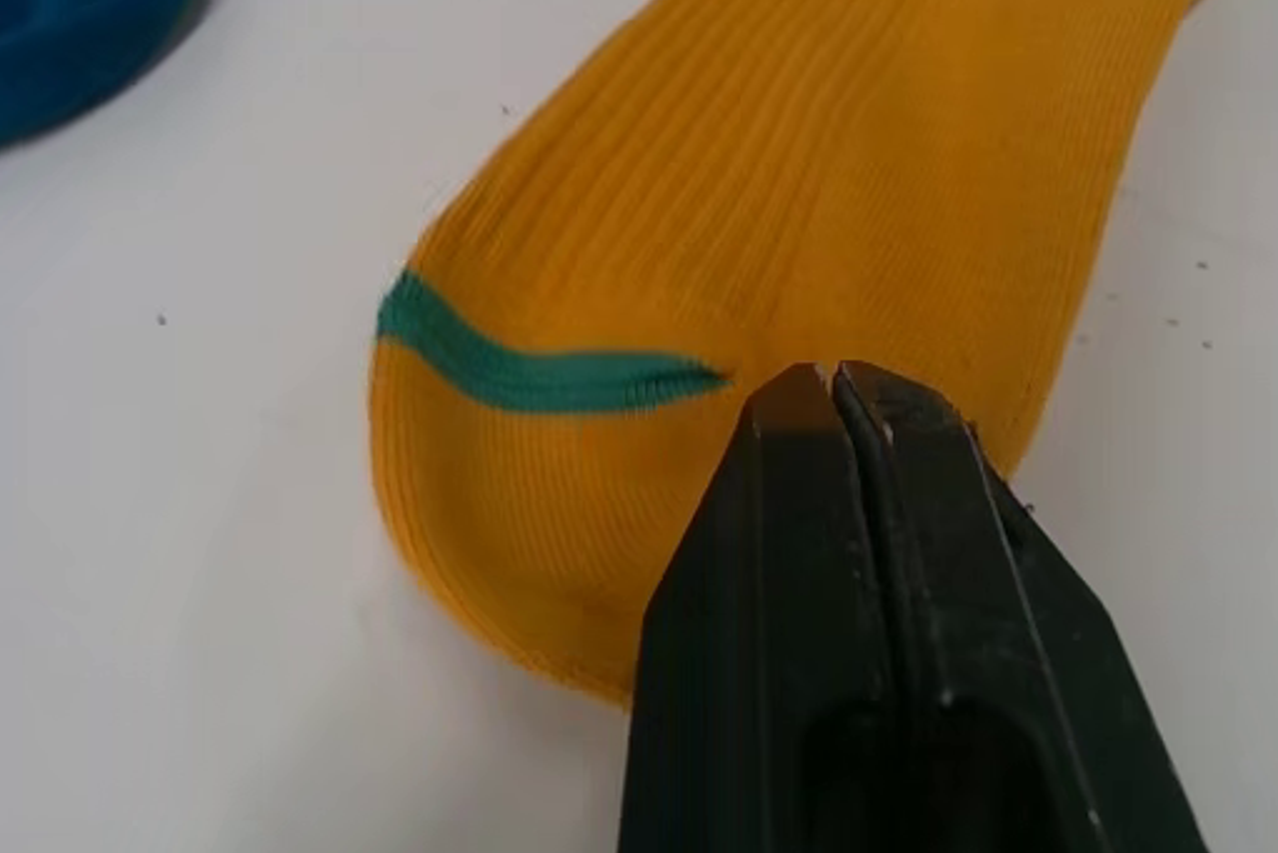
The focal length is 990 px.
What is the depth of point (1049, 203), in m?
0.123
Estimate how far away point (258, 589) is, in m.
0.111
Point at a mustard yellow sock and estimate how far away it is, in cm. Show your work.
Location: (846, 148)
Endpoints: (638, 18), (1064, 338)
Apparent span = sqrt((1064 - 638)^2 + (338 - 18)^2) = 533 px
Real span ≈ 7.0 cm
Distance from the camera = focal length * real span / apparent span = 990 * 7.0 / 533 = 13.0 cm
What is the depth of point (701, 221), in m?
0.117
